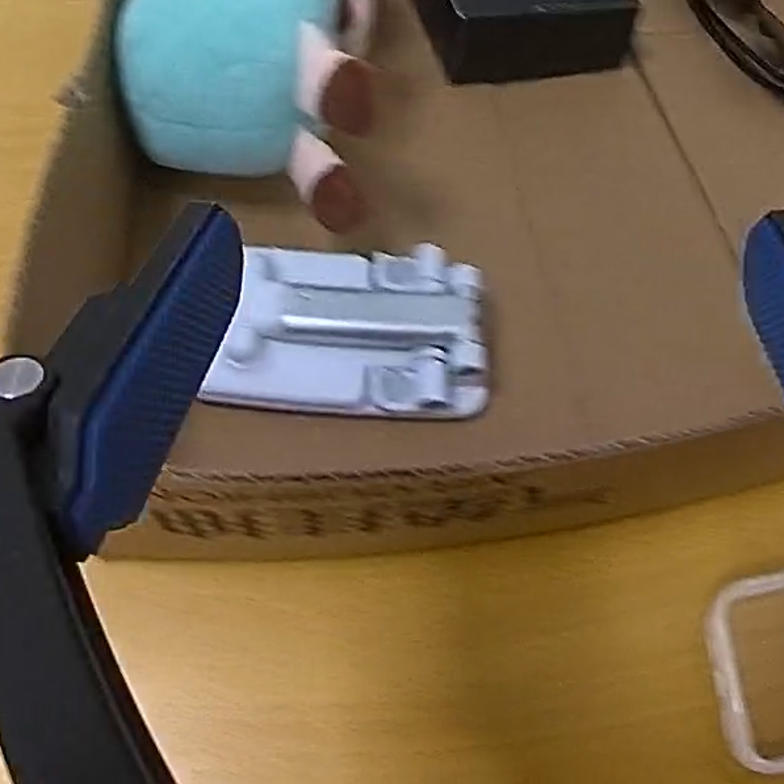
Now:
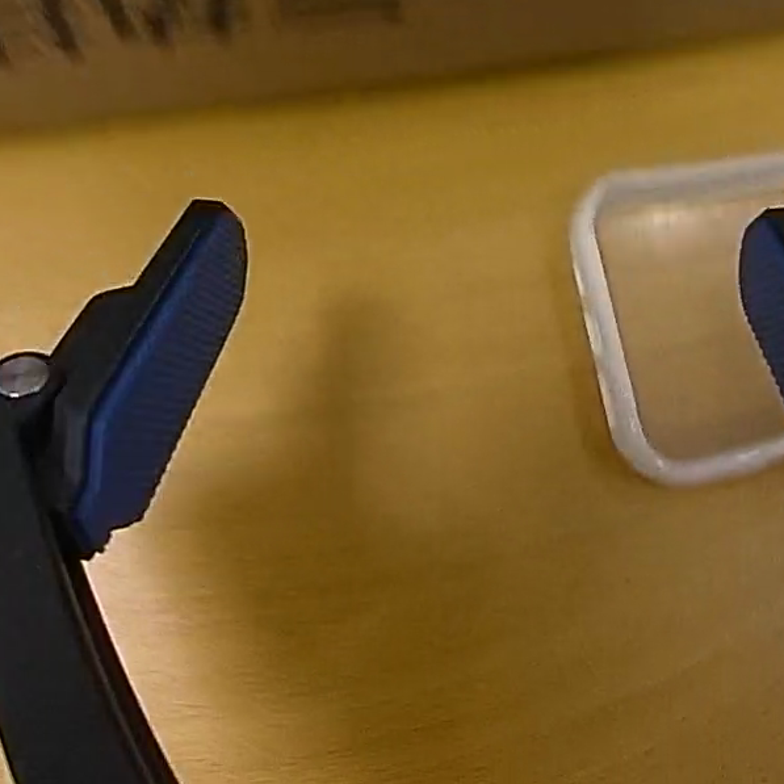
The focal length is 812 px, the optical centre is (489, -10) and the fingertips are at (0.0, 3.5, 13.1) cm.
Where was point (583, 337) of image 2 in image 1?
[711, 687]
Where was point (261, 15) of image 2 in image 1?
[510, 511]
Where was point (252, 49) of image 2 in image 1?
[497, 522]
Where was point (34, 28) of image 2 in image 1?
[350, 524]
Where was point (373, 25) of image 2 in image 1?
[582, 505]
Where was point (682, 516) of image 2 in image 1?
out of view
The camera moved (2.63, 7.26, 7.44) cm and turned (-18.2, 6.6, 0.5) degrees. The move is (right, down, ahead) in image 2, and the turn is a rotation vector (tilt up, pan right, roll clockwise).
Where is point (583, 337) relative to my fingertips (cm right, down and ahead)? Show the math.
In image 1: (711, 687)
Lens distortion: too large to triangulate
Depth ≈ 16.5 cm
Right of the camera ≈ 2.0 cm
Down from the camera ≈ 7.6 cm
From the fingertips = (right, down, depth) - fingertips = (2.0, 7.6, 16.5) - (0.0, 3.5, 13.1) = (2.0, 4.1, 3.4) cm
Would closing now pinch that exact spot? no
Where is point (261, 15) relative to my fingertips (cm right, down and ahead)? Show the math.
In image 1: (510, 511)
Lens distortion: too large to triangulate
Depth ≈ 15.2 cm
Right of the camera = (x - centre x) · depth / focal length = (261 - 489) · 15.2 / 812 = -4.3 cm
Down from the camera = (y - centre y) · depth / focal length = (15 - (-10)) · 15.2 / 812 = 0.5 cm
From the fingertips = (right, down, depth) - fingertips = (-4.3, 0.5, 15.2) - (0.0, 3.5, 13.1) = (-4.3, -3.0, 2.1) cm
Would closing now pinch that exact spot? no
